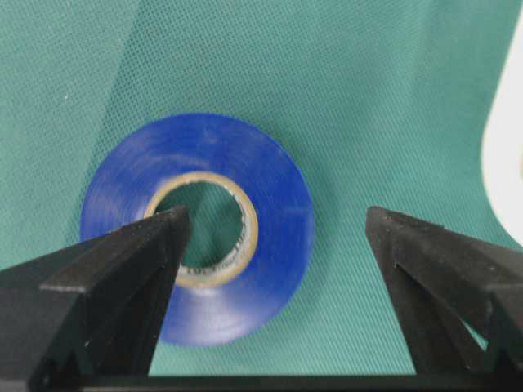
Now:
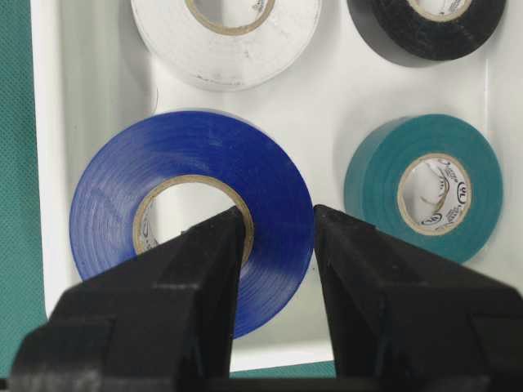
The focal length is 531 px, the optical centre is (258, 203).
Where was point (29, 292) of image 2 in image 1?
[386, 135]
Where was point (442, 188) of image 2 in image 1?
out of view
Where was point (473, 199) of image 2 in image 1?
out of view
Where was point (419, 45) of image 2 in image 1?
out of view
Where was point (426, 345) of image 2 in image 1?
on the gripper
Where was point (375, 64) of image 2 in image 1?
out of view
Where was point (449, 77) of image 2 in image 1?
out of view
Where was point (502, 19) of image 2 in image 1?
out of view
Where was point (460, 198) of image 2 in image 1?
out of view
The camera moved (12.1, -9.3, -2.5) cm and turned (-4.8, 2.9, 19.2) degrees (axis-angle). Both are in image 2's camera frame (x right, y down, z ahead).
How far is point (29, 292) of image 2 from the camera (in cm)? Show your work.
In image 1: (386, 135)
Lens distortion: small
Corrected for the turn = (386, 135) rotated by (4.8, -2.9, -19.2) degrees = (323, 56)
Shift in x = 323 - 29 = 294 px
Pixels from centre = 323 - 258 = 65 px
Depth = (focal length · move right - pixels from centre · move ahead) / shift = (531 · 12.1 - 65 · (-2.5)) / 294 = (6425.1 - (-162.5)) / 294 = 6587.6 / 294 = 22.4 cm
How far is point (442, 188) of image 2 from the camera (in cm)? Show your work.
In image 1: out of view, so can't triangulate
Depth ≈ 25.4 cm
